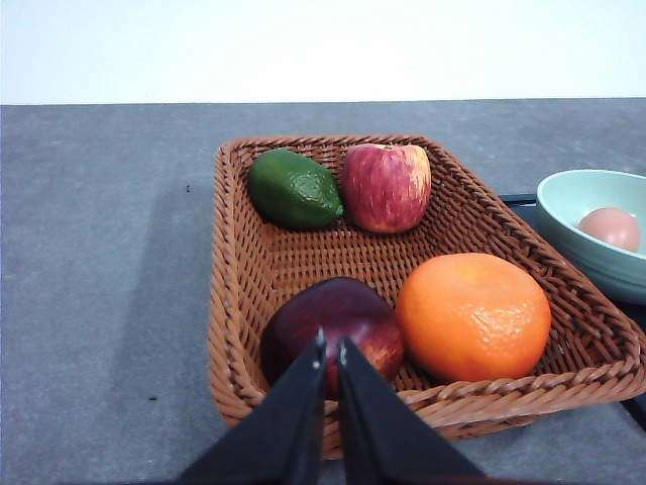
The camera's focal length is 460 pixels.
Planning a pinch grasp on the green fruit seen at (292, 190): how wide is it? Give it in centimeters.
Approx. 8.1 cm
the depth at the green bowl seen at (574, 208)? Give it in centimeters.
Approx. 38.0 cm
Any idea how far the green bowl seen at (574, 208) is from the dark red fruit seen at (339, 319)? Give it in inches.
Approx. 10.7 in
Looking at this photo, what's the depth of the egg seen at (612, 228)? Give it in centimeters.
Approx. 34.1 cm
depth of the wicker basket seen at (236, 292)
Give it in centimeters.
Approx. 22.5 cm
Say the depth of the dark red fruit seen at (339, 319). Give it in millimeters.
Approx. 202 mm
